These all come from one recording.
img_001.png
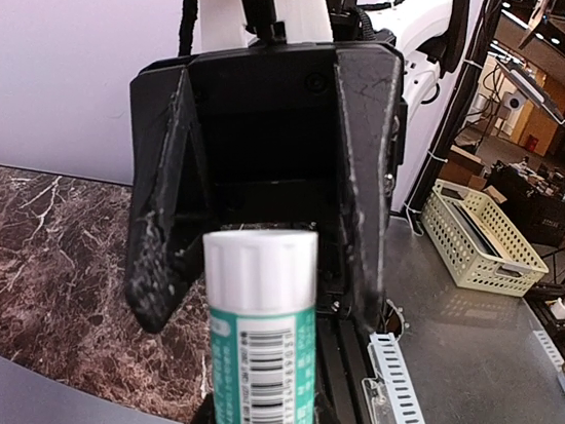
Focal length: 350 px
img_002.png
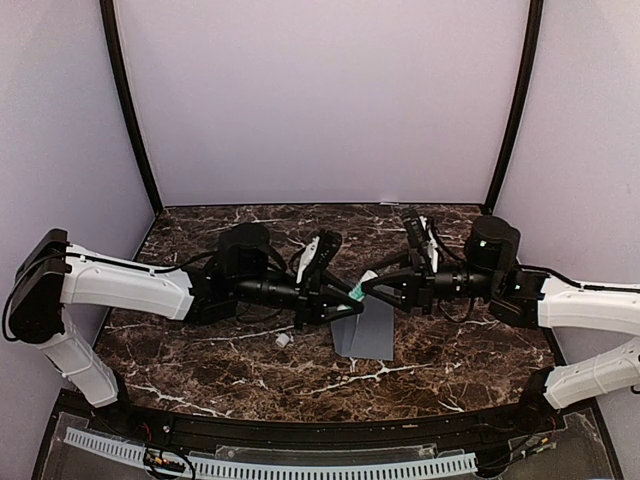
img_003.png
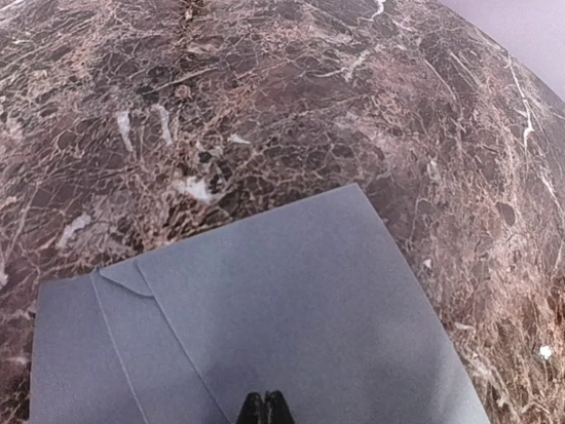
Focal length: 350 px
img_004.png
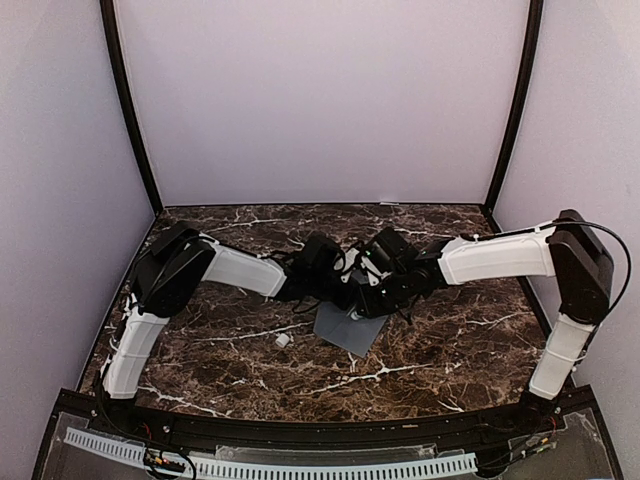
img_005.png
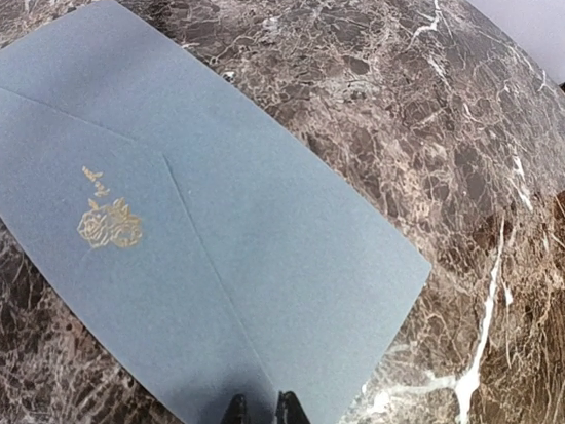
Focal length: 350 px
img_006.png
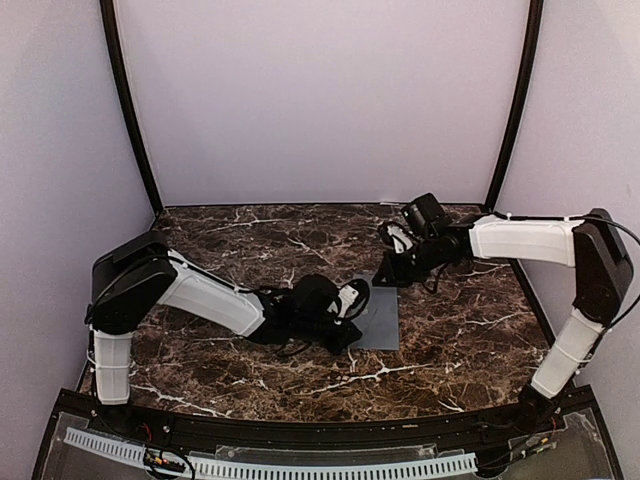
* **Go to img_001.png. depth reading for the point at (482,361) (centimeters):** 43
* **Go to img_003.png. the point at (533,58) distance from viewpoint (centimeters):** 34
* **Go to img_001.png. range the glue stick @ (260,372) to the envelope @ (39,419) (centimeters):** 30
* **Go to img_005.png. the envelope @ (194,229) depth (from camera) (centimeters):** 12
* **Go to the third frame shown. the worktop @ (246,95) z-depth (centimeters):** 16
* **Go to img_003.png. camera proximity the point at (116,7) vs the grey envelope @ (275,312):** grey envelope @ (275,312)
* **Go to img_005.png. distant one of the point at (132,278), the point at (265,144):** point at (265,144)
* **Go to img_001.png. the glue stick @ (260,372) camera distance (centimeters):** 6
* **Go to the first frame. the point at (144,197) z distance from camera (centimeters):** 8
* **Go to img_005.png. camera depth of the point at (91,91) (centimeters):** 13
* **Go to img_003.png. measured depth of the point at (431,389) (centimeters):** 11
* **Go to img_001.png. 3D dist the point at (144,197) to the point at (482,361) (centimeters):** 52
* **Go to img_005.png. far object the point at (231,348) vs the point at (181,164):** point at (181,164)
